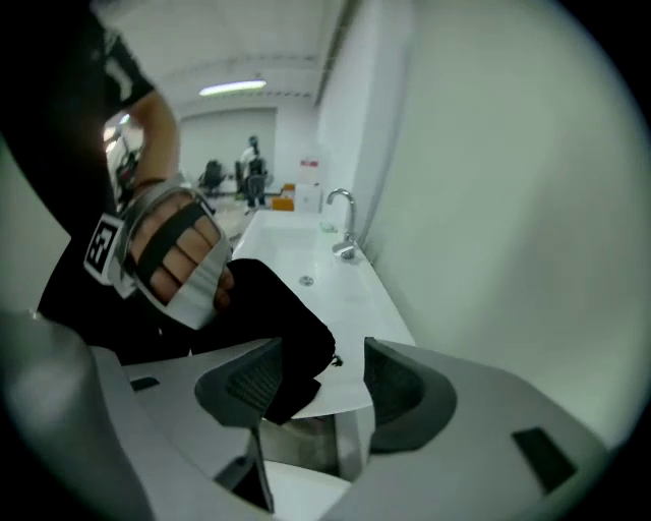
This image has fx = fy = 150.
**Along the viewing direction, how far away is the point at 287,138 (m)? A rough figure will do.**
Roughly 3.19 m

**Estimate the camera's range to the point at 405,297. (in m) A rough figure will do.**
Roughly 0.53 m

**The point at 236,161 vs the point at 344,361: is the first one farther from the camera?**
Yep

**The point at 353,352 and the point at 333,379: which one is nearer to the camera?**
The point at 333,379

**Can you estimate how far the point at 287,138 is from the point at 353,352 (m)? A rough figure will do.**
Roughly 4.48 m

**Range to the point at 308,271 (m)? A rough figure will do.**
Roughly 0.73 m

